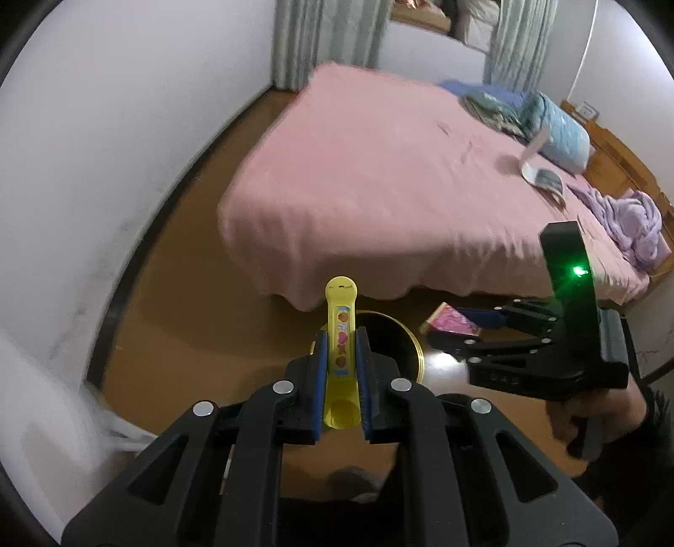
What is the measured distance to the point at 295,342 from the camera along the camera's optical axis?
0.76 meters

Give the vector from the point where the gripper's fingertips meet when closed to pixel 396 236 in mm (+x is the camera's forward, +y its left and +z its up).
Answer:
(374, -115, 110)

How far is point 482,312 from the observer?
0.22 meters

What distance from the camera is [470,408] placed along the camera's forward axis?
0.211 ft

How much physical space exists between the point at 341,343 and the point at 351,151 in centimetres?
67.5

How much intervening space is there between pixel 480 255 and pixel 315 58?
2.50 m

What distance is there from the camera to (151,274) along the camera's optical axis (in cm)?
81.4

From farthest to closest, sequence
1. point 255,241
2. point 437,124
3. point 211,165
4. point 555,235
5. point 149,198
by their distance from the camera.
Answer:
point 211,165 → point 437,124 → point 149,198 → point 255,241 → point 555,235

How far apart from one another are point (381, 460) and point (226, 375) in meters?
0.51

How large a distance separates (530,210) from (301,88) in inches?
95.28

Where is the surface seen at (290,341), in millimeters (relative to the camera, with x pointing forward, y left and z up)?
(760, 144, -206)

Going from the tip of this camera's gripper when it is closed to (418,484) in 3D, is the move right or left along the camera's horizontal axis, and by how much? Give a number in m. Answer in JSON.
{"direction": "right", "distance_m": 0.020}

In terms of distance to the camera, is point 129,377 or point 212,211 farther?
point 212,211

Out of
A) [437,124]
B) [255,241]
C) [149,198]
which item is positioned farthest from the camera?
[437,124]

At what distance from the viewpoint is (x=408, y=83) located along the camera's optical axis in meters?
1.40

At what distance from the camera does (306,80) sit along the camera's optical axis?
2052 mm

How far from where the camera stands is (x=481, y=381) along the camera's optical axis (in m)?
0.14

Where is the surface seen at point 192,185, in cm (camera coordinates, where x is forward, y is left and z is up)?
(112.6, 75.1, 45.5)

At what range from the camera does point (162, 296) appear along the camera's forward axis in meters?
0.77

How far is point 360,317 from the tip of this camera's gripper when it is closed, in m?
0.47

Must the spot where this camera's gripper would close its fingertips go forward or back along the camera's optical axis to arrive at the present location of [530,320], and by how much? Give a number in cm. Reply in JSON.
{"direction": "forward", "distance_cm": 4.5}

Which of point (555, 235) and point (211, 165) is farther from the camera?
point (211, 165)

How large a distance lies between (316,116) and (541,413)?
141.6 centimetres

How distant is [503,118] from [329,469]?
2.07m

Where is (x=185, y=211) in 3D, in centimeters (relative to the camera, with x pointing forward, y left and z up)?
(101.9, 70.5, 28.7)

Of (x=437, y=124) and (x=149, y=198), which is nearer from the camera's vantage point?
(x=149, y=198)

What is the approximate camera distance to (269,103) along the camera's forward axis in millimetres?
1880
